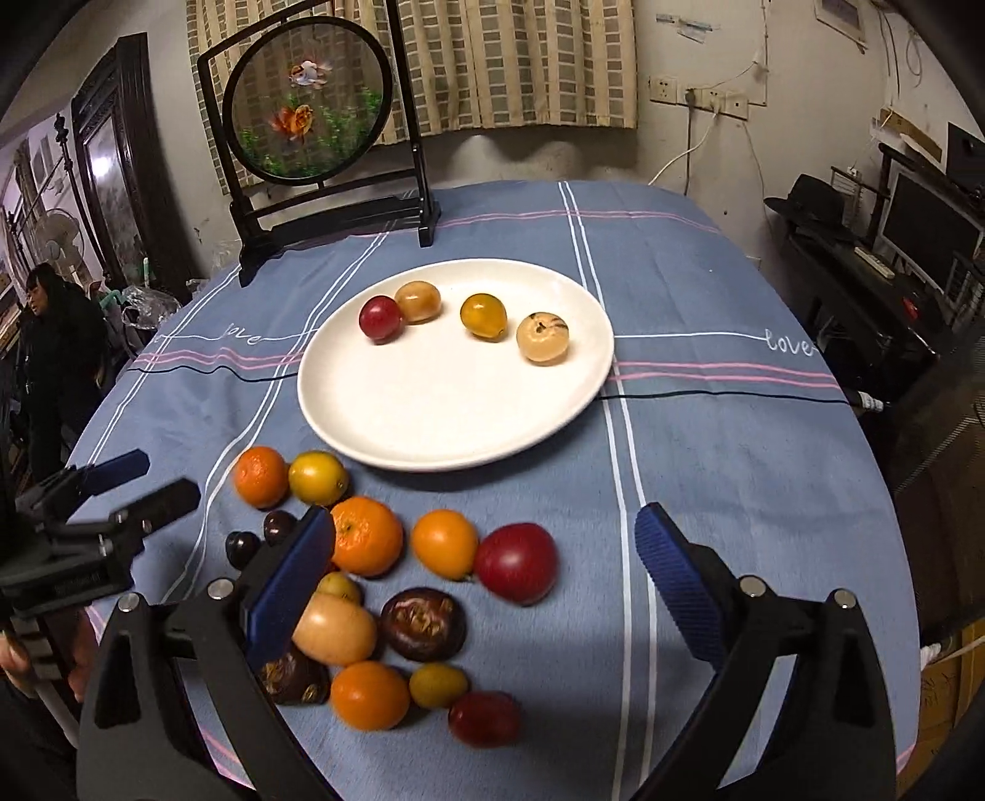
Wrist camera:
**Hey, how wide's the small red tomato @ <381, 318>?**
39 mm.

